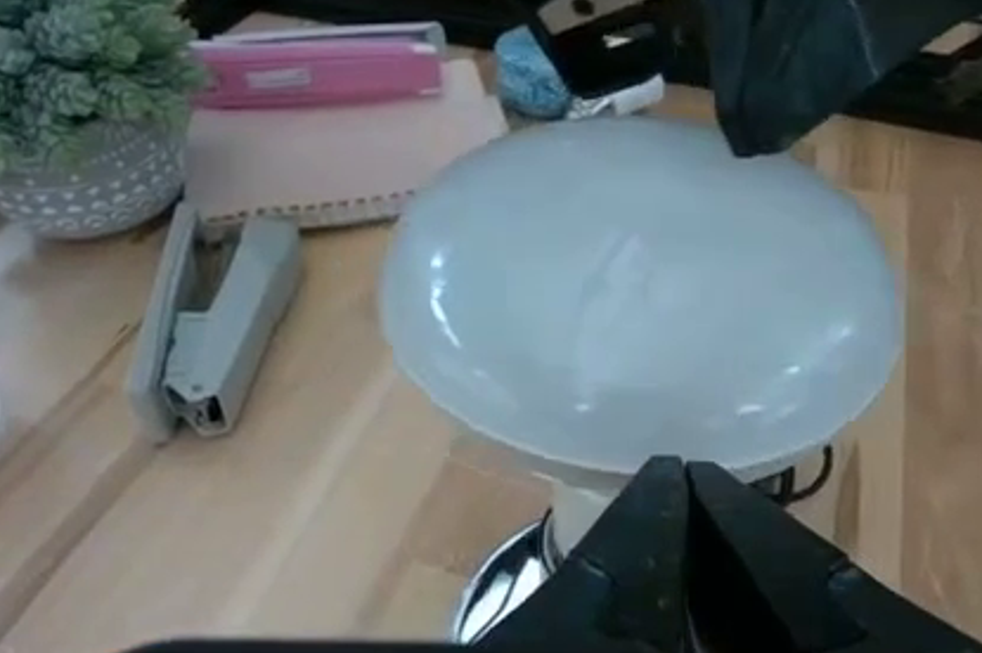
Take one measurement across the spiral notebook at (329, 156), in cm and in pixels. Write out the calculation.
Actual size ≈ 18.1 cm
Opposite edges: (189, 184), (504, 123)
Size in pixels = sqrt((504 - 189)^2 + (184 - 123)^2) = 321 px
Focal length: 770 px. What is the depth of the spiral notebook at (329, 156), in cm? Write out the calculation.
Distance = focal length * actual size / size in pixels = 770 * 18.1 / 321 = 43.4 cm
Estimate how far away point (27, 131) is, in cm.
32.1
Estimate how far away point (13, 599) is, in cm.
26.4
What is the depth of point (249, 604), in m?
0.266
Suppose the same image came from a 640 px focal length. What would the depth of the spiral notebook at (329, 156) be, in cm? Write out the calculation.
Distance = focal length * actual size / size in pixels = 640 * 18.1 / 321 = 36.1 cm
